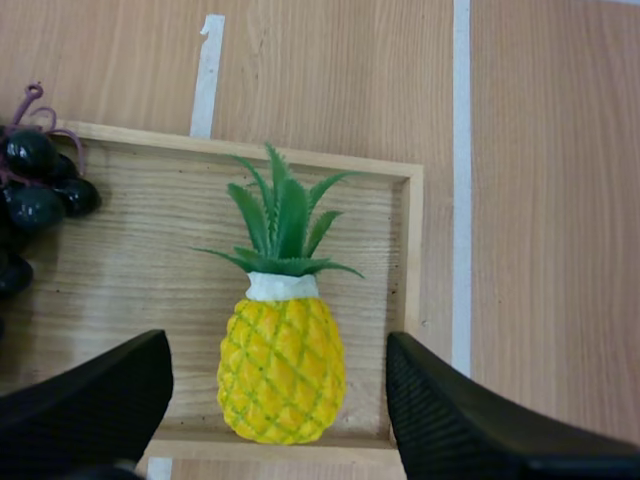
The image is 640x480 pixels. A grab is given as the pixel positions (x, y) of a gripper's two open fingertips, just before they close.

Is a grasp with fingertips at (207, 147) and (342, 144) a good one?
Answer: No

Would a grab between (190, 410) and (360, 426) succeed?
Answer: No

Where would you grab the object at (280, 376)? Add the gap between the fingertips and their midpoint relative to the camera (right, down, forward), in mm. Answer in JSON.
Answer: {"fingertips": [[209, 285], [374, 292]], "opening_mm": 81, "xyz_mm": [-14, 22, 190]}

